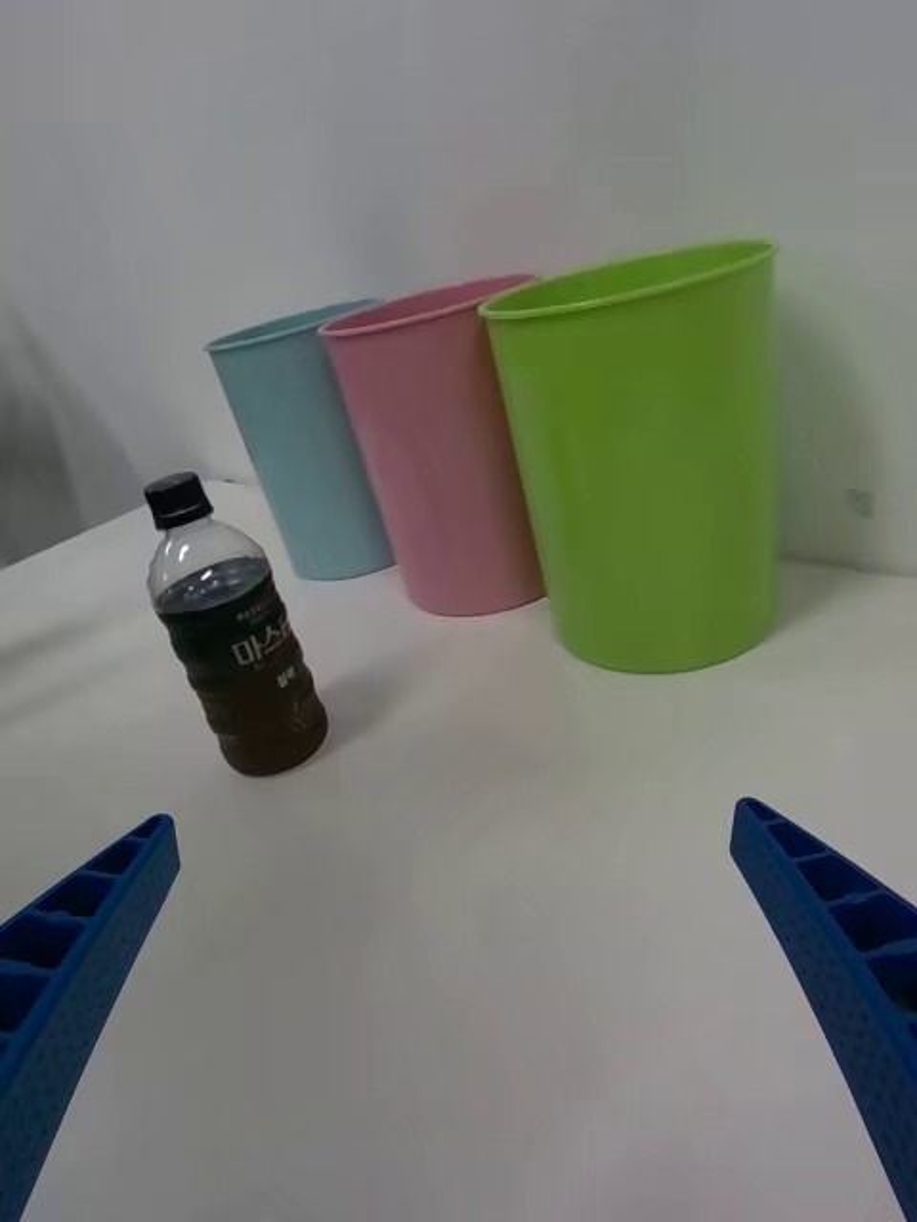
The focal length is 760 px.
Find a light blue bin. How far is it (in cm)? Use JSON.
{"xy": [304, 443], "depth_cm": 63.3}
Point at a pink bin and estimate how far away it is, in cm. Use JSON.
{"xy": [444, 447], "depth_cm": 51.4}
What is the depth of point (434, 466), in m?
0.523
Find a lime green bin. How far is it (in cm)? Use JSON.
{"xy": [650, 459], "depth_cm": 39.6}
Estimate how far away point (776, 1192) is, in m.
0.222
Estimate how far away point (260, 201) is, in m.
0.749
